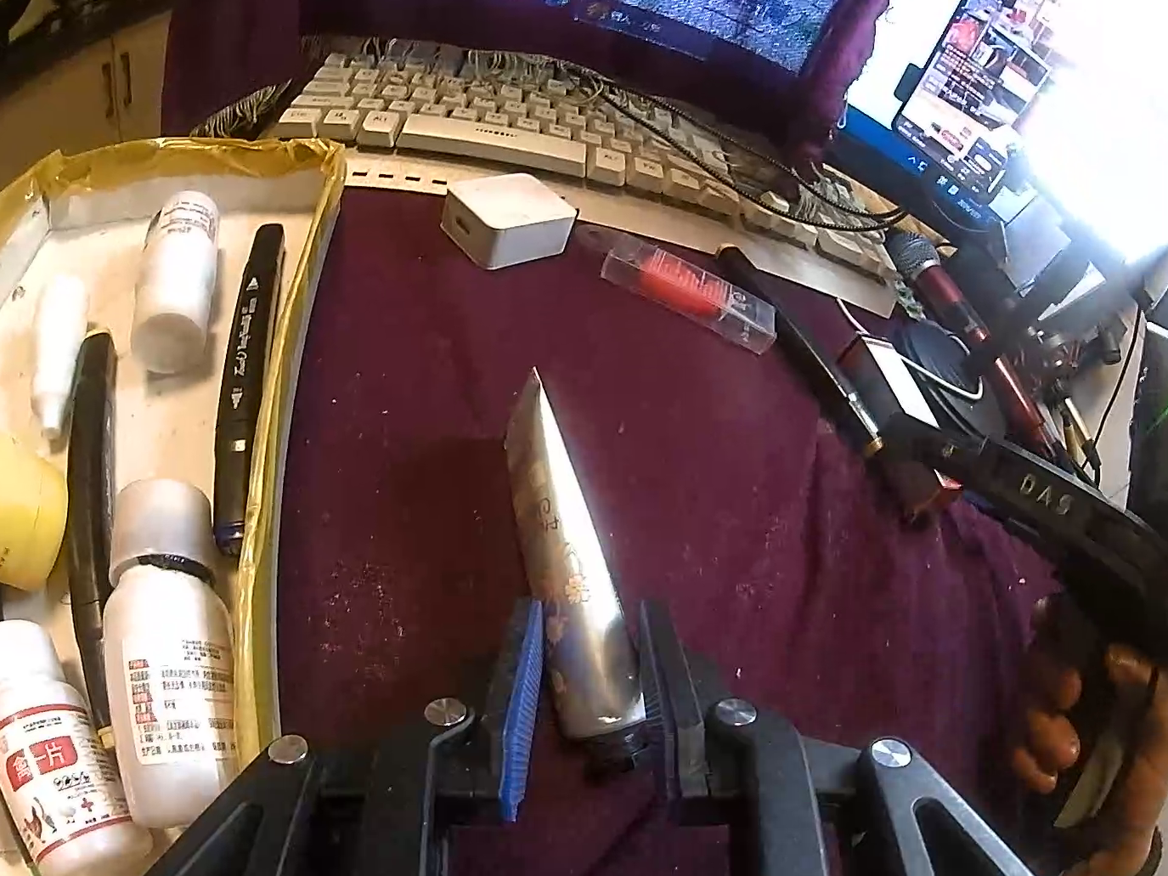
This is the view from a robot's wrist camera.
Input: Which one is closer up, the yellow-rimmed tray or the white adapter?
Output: The yellow-rimmed tray.
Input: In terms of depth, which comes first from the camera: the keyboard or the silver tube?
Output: The silver tube.
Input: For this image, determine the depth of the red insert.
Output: 225 mm.
